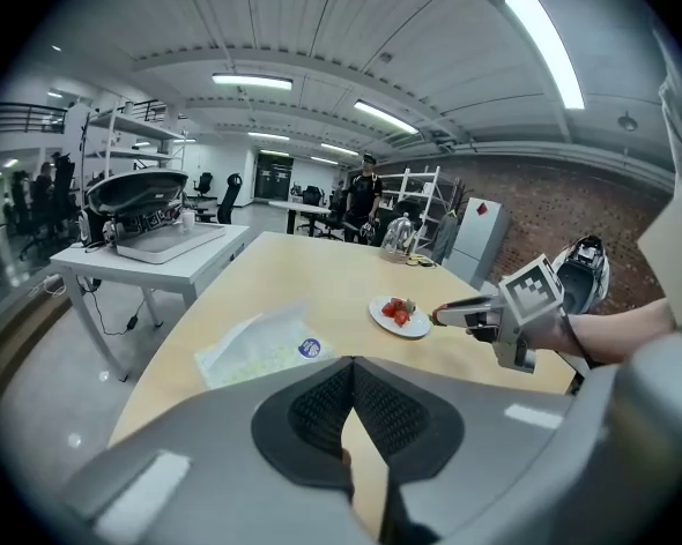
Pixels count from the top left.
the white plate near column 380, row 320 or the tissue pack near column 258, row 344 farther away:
the white plate
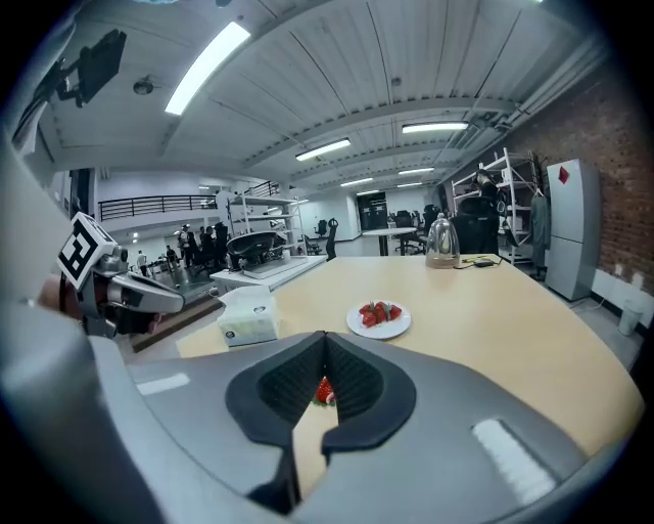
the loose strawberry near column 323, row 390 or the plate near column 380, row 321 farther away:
the plate
